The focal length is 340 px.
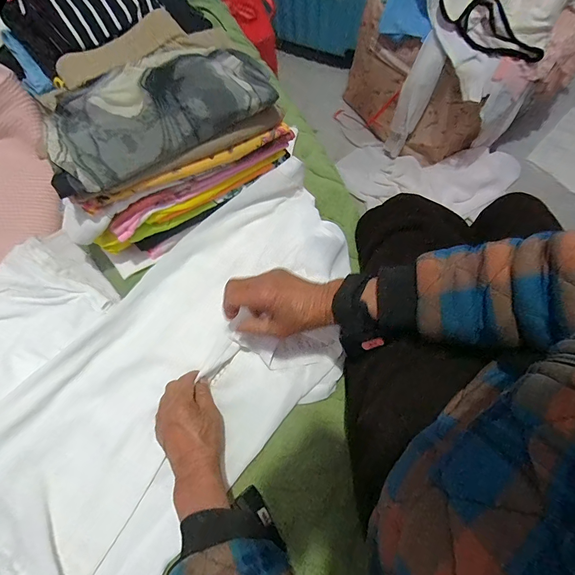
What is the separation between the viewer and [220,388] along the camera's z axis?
44.4 cm

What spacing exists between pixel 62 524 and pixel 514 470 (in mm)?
479

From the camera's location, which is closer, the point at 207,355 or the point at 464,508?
the point at 464,508

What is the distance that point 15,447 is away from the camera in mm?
419

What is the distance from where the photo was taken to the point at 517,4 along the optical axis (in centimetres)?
66.7

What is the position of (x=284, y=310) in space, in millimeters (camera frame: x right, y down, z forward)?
(-3, 24, 353)

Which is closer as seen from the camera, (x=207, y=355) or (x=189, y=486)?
(x=189, y=486)

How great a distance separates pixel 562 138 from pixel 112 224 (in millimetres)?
1310

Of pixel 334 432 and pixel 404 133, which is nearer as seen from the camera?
pixel 334 432

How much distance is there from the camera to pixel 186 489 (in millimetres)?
343

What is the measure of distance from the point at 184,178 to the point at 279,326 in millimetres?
224

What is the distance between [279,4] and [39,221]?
1.038 meters

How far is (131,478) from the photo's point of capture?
1.373 ft

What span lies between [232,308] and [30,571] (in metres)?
0.369

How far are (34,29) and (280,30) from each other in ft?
3.028

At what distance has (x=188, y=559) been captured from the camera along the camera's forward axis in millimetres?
280

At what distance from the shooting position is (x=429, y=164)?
1019 millimetres

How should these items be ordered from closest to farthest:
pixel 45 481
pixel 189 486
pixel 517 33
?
1. pixel 189 486
2. pixel 45 481
3. pixel 517 33

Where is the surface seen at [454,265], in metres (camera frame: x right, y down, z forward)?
(0.146, -0.020, 0.301)

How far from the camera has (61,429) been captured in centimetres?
43.1

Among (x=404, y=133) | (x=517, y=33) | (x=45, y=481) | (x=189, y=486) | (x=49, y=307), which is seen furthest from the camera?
(x=404, y=133)

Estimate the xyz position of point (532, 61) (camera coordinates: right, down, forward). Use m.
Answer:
(0.539, -0.497, 0.756)

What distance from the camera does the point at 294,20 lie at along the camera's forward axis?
1105 mm
